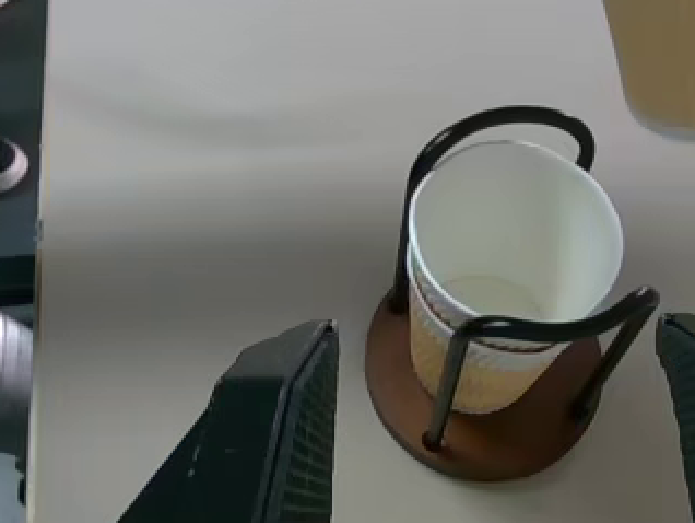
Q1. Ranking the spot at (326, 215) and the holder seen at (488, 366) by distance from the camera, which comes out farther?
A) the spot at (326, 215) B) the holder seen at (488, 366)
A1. A

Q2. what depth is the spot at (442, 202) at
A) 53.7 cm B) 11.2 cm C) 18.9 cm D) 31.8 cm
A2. D

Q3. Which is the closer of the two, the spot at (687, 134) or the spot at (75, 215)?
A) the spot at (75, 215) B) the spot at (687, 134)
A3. B

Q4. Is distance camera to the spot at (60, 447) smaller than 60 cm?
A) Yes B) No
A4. A

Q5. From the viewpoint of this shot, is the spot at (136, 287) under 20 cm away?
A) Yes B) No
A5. B

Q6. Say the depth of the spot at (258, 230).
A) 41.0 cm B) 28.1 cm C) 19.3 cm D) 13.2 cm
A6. A

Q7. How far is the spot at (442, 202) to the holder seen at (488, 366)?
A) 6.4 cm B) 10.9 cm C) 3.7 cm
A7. A

